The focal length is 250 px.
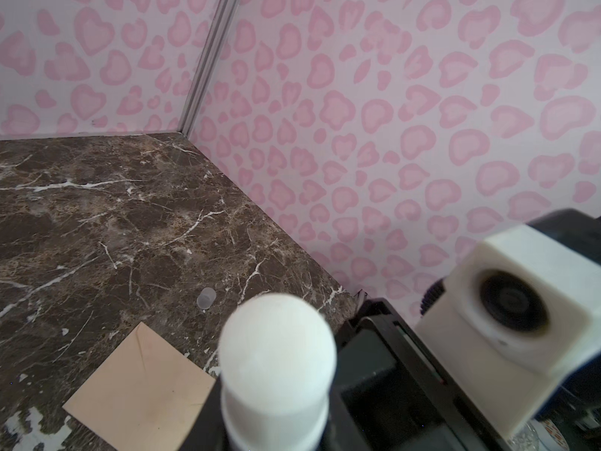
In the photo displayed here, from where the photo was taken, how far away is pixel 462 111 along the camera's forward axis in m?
0.575

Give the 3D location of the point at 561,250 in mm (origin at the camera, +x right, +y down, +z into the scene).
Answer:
(79, 7, 87)

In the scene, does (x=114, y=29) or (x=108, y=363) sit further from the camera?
(x=114, y=29)

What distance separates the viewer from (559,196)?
1.858 ft

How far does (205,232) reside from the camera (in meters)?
0.526

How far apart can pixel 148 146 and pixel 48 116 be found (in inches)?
7.70

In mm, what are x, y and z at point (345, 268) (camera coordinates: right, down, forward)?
(125, 119, 765)

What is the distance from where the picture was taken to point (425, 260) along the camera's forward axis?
0.687 metres

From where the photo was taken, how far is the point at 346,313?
2.089 ft

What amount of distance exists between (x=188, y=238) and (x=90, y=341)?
23.3cm

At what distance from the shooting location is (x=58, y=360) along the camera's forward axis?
255mm

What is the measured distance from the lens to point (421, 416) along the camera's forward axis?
119 mm

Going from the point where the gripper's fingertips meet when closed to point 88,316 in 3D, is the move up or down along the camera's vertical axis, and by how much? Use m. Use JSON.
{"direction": "down", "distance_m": 0.060}

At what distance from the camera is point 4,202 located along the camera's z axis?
1.046 ft

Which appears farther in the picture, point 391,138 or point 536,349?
point 391,138

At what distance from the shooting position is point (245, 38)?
0.657 m

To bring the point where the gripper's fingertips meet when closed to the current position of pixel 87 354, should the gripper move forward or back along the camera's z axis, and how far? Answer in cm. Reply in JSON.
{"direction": "forward", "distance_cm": 18.1}

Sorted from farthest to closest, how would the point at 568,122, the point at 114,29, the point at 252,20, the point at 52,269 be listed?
the point at 252,20, the point at 568,122, the point at 114,29, the point at 52,269

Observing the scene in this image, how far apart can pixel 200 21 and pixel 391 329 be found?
768 millimetres

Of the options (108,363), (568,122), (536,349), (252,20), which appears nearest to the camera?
(536,349)

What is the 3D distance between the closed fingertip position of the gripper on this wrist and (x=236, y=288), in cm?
40.7

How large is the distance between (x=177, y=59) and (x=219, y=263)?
1.680 feet

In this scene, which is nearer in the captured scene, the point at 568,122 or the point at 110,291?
the point at 110,291

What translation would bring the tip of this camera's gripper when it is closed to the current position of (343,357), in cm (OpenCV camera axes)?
(3.2, 0.8, 3.0)

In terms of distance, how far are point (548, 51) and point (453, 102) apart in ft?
0.486

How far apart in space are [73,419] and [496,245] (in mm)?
379

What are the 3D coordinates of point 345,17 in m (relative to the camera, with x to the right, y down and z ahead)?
(0.097, -0.437, 0.583)
